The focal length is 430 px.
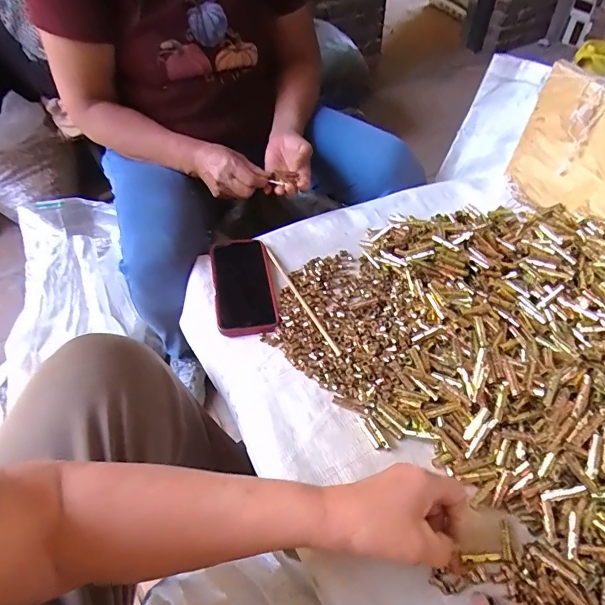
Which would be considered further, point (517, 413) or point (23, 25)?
point (23, 25)

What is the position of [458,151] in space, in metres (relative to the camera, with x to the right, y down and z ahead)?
(0.275, -0.265, 0.747)

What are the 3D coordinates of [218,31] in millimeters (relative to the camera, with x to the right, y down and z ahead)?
(-124, -399, 626)

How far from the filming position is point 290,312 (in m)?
0.561

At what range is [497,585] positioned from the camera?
1.250 ft

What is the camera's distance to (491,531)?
414 millimetres

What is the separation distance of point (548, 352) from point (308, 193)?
0.475m

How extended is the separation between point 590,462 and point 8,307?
1.170 metres

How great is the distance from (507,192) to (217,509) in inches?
25.26

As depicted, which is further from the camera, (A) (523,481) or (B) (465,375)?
(B) (465,375)

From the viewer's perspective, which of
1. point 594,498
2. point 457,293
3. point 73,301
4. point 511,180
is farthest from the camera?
point 73,301

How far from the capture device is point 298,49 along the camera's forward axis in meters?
0.732

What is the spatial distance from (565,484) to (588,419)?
0.065 meters

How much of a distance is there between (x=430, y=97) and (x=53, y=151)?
4.741 feet

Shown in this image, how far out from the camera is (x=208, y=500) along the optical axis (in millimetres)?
320

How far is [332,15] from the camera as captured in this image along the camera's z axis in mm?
1533

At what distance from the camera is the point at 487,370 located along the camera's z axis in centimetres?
45.5

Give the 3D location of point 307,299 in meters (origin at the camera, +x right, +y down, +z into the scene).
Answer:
(0.007, -0.004, 0.574)

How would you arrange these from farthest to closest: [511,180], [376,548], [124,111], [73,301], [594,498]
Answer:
1. [73,301]
2. [511,180]
3. [124,111]
4. [594,498]
5. [376,548]

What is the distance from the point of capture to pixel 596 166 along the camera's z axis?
0.570 metres

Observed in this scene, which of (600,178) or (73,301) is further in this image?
(73,301)

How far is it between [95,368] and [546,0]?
2406mm

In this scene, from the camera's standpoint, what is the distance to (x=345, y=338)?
20.94 inches
